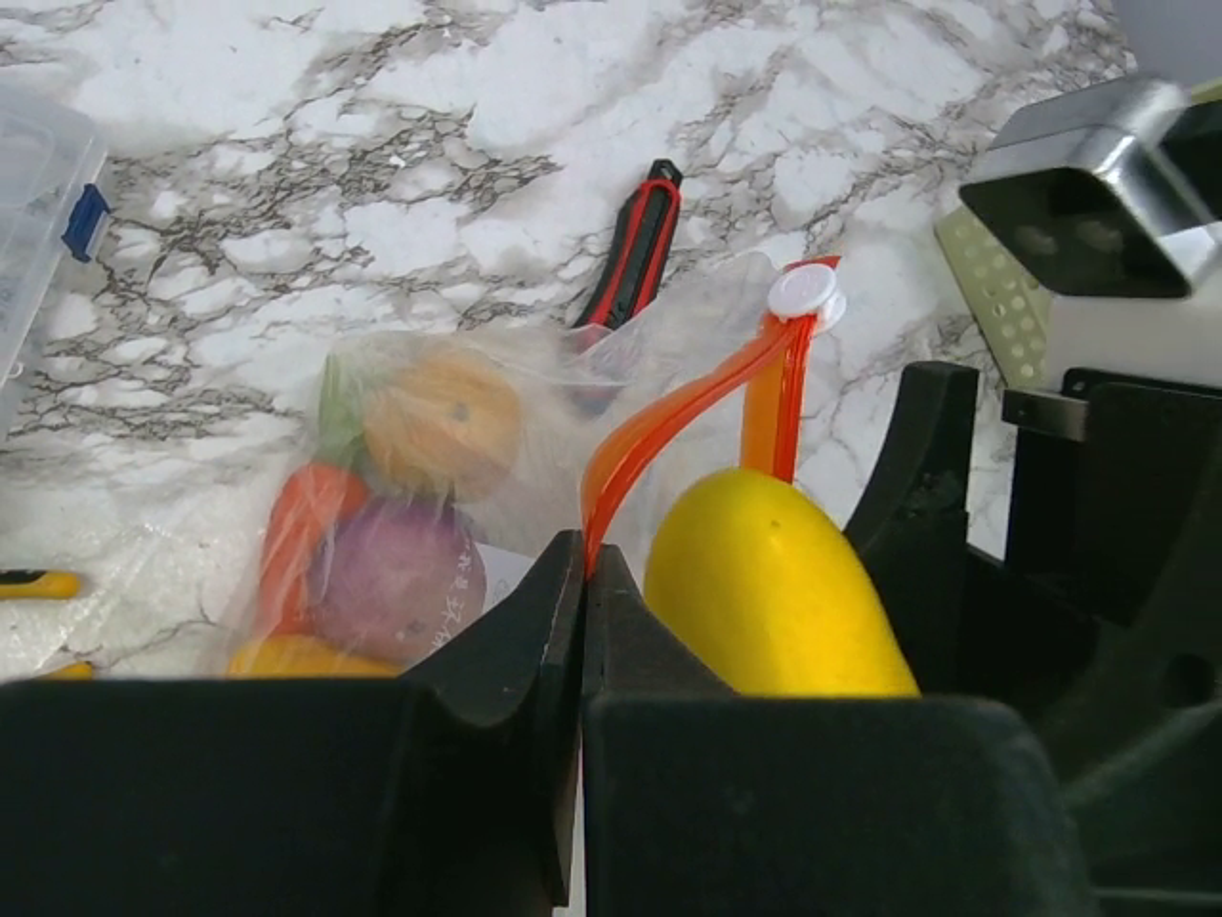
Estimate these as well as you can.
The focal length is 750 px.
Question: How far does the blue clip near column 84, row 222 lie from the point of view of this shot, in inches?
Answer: 12 in

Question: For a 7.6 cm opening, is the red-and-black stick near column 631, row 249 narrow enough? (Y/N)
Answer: Y

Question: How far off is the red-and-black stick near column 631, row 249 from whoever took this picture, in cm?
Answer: 42 cm

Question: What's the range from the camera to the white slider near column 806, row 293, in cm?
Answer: 16 cm

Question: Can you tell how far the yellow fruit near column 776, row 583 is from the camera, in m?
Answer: 0.14 m

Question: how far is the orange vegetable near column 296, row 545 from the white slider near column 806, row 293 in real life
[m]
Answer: 0.26 m

